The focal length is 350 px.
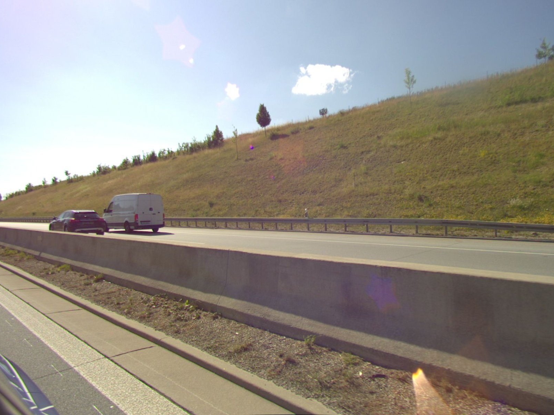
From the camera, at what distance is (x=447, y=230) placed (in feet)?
52.9

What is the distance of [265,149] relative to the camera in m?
53.7

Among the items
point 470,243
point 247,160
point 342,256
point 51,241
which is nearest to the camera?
point 342,256

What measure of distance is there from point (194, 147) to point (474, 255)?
244 ft

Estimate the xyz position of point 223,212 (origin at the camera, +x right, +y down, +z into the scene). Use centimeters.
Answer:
(-484, 45, 3165)

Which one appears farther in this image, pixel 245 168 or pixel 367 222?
pixel 245 168

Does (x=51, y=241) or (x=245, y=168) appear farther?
(x=245, y=168)

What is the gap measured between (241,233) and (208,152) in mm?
52686

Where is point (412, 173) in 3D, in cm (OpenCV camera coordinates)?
(959, -236, 2406)

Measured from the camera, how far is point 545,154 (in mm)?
19297

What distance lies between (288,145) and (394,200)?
3062 centimetres

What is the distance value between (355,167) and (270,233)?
1361 cm

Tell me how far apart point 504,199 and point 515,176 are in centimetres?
258

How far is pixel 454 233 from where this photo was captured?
49.4ft

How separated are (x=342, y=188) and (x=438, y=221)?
11.2 m

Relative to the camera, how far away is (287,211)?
85.3ft

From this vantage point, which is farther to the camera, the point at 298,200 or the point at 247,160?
the point at 247,160

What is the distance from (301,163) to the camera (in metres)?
37.7

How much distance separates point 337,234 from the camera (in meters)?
18.6

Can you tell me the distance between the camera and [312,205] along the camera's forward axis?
25543mm

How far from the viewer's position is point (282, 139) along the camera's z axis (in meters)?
56.0

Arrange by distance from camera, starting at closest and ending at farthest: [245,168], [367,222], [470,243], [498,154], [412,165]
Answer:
[470,243] → [367,222] → [498,154] → [412,165] → [245,168]

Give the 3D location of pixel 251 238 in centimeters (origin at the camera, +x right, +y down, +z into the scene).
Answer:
(-123, 147, 1709)
